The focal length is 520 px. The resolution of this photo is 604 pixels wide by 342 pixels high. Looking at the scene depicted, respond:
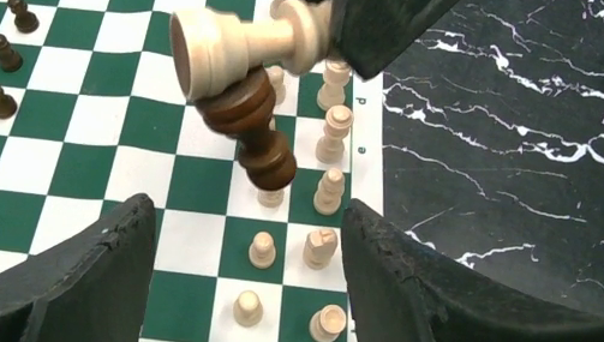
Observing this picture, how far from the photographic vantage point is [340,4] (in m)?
0.090

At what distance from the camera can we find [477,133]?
353 mm

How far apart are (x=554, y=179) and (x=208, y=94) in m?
0.308

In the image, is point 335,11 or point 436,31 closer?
point 335,11

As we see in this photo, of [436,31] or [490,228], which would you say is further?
[436,31]

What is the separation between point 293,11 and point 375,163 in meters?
0.245

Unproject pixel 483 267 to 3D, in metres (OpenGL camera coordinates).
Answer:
(0.104, -0.055, -0.314)

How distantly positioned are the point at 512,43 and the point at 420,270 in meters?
0.342

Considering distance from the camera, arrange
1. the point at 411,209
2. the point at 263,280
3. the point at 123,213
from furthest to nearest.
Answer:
the point at 411,209, the point at 263,280, the point at 123,213

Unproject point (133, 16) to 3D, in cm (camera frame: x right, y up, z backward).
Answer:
(-12.3, 11.4, -36.6)

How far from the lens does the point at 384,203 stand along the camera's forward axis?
1.066ft

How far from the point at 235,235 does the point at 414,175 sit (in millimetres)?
119

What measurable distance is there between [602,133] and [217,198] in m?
0.259

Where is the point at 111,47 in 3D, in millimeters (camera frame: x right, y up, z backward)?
(-135, 88, -354)

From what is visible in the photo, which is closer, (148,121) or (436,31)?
(148,121)

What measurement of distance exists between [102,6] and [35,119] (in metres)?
0.103

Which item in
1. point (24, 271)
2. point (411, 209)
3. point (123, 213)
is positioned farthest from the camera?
point (411, 209)

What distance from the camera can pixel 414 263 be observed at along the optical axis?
9.6 cm

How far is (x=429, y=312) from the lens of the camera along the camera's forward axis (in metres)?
0.077

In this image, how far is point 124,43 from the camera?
356 millimetres

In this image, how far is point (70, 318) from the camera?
7.6 cm

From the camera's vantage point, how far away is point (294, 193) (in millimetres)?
321

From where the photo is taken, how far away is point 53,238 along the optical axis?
293 millimetres
